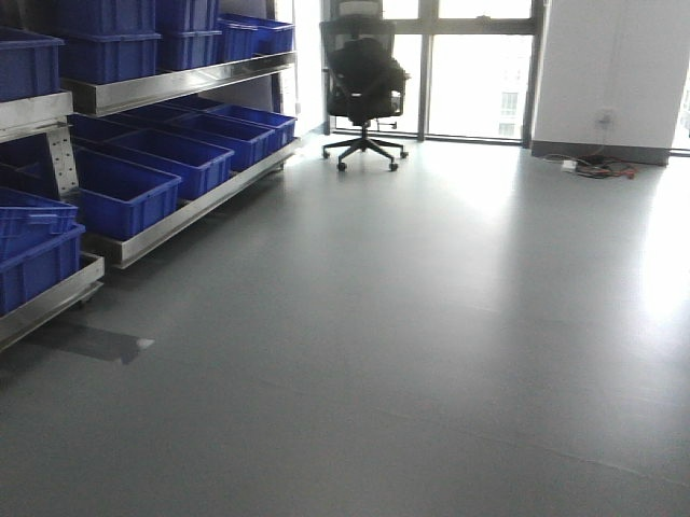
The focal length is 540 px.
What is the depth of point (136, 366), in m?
1.622
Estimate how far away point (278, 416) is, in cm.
143.0
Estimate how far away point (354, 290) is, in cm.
206.2
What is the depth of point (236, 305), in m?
1.969
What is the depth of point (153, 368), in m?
1.640
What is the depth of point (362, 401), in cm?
148.1
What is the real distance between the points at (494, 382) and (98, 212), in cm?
154.5
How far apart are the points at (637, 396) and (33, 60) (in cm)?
193.6
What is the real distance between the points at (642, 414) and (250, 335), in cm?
116.7
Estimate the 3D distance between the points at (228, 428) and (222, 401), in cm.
11.7
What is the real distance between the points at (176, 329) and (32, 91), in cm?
84.1
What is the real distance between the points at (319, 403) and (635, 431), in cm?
80.7
